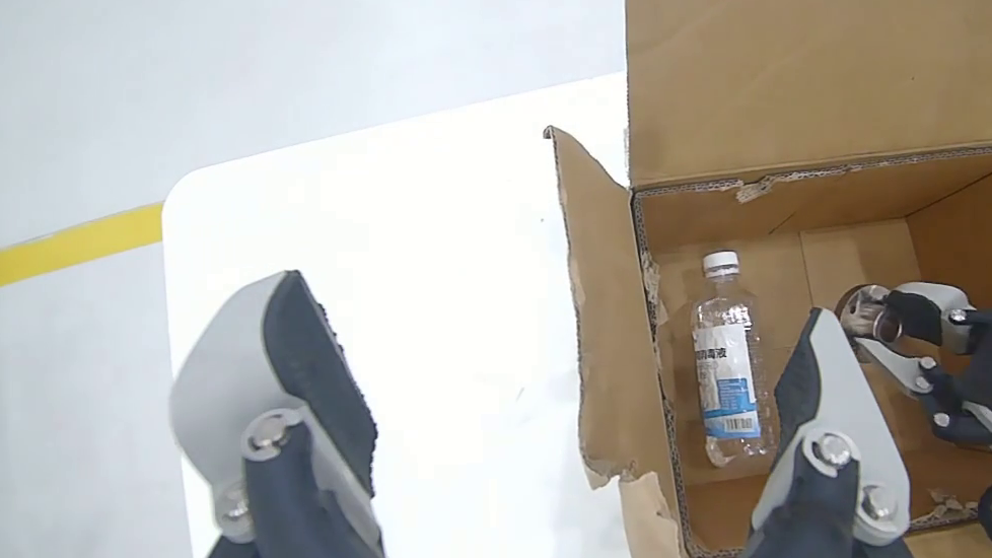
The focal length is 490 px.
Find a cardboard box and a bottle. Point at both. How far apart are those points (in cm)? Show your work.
Cardboard box: pixel (839, 122), depth ≈ 30.3 cm
Bottle: pixel (739, 419), depth ≈ 38.7 cm
Difference across the image ≈ 21.3 cm
Depth difference = 38.7 - 30.3 = 8.4 cm
Distance = sqrt(difference across the image^2 + depth difference^2) = sqrt(21.3^2 + 8.4^2) = 22.9 cm
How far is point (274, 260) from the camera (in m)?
0.486
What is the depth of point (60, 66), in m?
1.216
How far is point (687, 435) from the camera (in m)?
0.447
